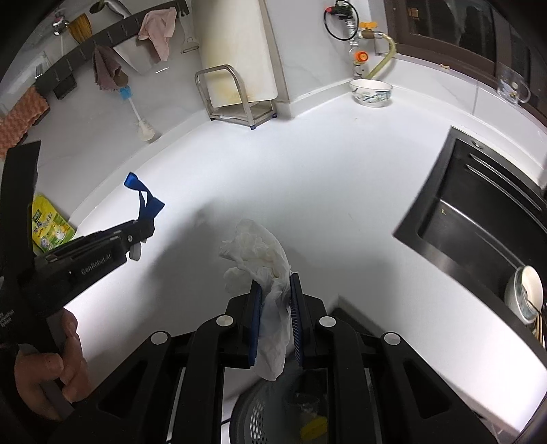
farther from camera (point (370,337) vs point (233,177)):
Point (233,177)
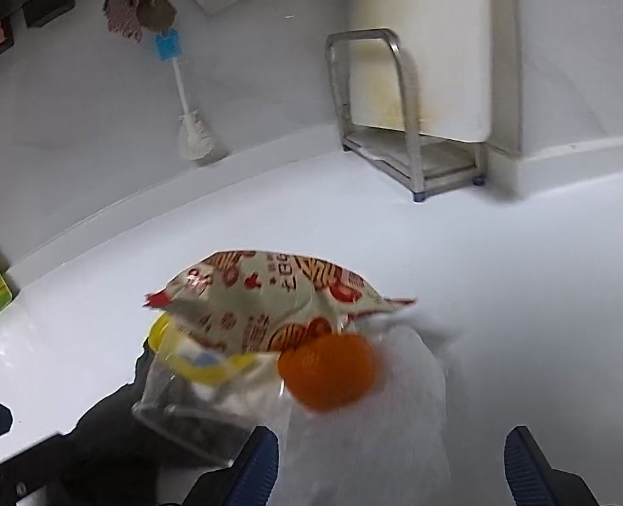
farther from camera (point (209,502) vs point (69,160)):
Point (69,160)
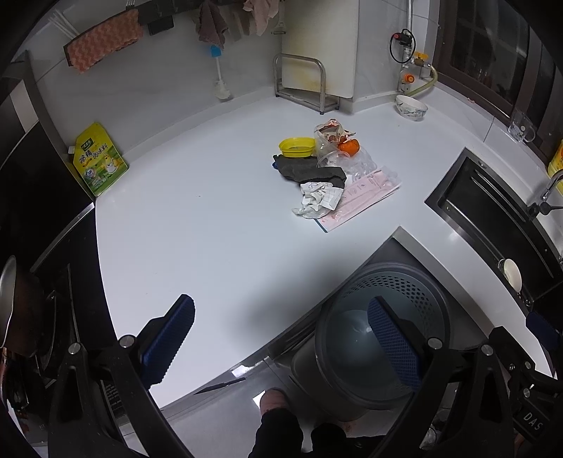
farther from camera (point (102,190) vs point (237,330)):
Point (102,190)
